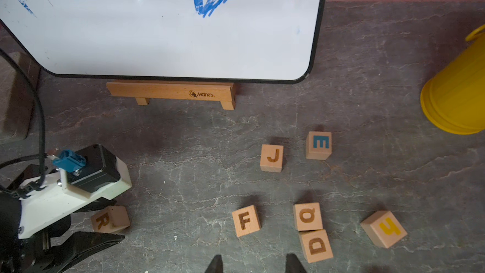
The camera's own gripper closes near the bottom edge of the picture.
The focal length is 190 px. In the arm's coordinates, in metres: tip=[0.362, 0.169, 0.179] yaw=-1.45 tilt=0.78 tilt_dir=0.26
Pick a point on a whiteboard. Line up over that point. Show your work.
Whiteboard: pixel (175, 39)
Spot straight below the gripper: (270, 241)
Error right in the image ≈ -0.108 m
Error up in the image ≈ 0.225 m
Image right, in the arm's axes = (cos(yaw), sin(yaw)) = (cos(-1.45), sin(-1.45)) = (0.121, -0.993)
Image up, in the arm's axes = (-sin(yaw), cos(yaw)) = (0.993, 0.121)
Move = error right × image right + error up × image up = -0.108 × (0.121, -0.993) + 0.225 × (0.993, 0.121) = (0.210, 0.134) m
New position = tip + move = (0.362, 0.169) + (0.210, 0.134) = (0.572, 0.303) m
Distance to move = √(0.210² + 0.134²) = 0.249 m
Lined up before moving (within 0.02 m)? 0.249 ≥ 0.02, so no
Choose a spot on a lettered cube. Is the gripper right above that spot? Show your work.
Lettered cube: pixel (383, 227)
Spot straight below the gripper: (270, 241)
Error right in the image ≈ 0.131 m
Error up in the image ≈ 0.018 m
Image right, in the arm's axes = (cos(yaw), sin(yaw)) = (cos(-1.45), sin(-1.45)) = (0.121, -0.993)
Image up, in the arm's axes = (-sin(yaw), cos(yaw)) = (0.993, 0.121)
Move = error right × image right + error up × image up = 0.131 × (0.121, -0.993) + 0.018 × (0.993, 0.121) = (0.034, -0.128) m
New position = tip + move = (0.362, 0.169) + (0.034, -0.128) = (0.396, 0.041) m
Distance to move = √(0.034² + (-0.128)²) = 0.132 m
Lined up (within 0.02 m)? 0.132 ≥ 0.02, so no
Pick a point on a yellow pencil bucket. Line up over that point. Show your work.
Yellow pencil bucket: pixel (471, 97)
Spot straight below the gripper: (270, 241)
Error right in the image ≈ 0.235 m
Error up in the image ≈ 0.151 m
Image right, in the arm's axes = (cos(yaw), sin(yaw)) = (cos(-1.45), sin(-1.45)) = (0.121, -0.993)
Image up, in the arm's axes = (-sin(yaw), cos(yaw)) = (0.993, 0.121)
Move = error right × image right + error up × image up = 0.235 × (0.121, -0.993) + 0.151 × (0.993, 0.121) = (0.178, -0.215) m
New position = tip + move = (0.362, 0.169) + (0.178, -0.215) = (0.540, -0.046) m
Distance to move = √(0.178² + (-0.215)²) = 0.279 m
Lined up before moving (within 0.02 m)? 0.279 ≥ 0.02, so no
